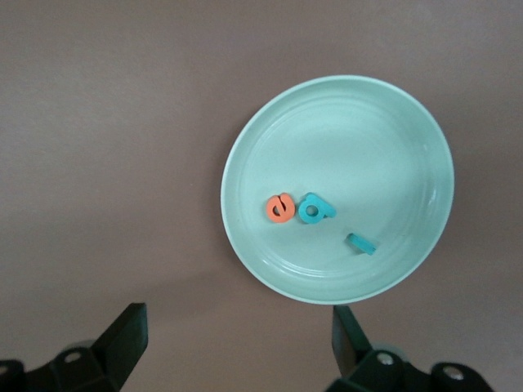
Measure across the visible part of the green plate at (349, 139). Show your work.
Real size ≈ 19.7 cm
Edges: (221, 189), (453, 189)
Apparent size = 453 - 221 = 232 px
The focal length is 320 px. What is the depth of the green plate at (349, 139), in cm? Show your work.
Distance = focal length * real size / apparent size = 320 * 19.7 / 232 = 27.2 cm
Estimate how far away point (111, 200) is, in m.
0.281
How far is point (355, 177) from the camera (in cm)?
28.5
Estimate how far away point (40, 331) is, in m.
0.307
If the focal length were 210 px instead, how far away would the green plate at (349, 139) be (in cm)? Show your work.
Distance = focal length * real size / apparent size = 210 * 19.7 / 232 = 17.8 cm
